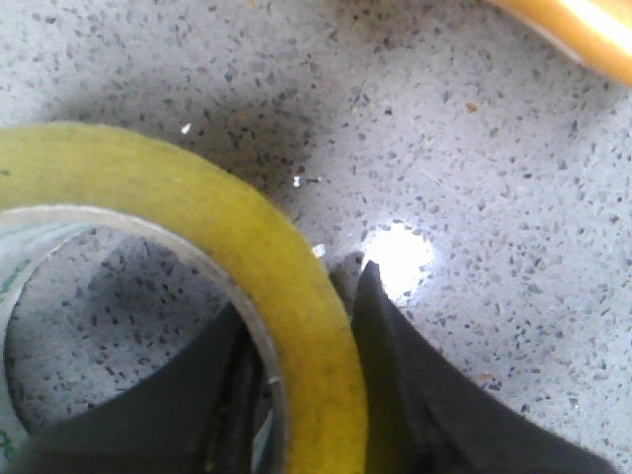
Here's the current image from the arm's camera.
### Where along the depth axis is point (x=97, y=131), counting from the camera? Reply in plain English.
Its depth is about 3.5 in.

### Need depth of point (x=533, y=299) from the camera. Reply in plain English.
Close to 5.4 in.

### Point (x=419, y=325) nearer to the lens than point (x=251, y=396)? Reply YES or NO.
NO

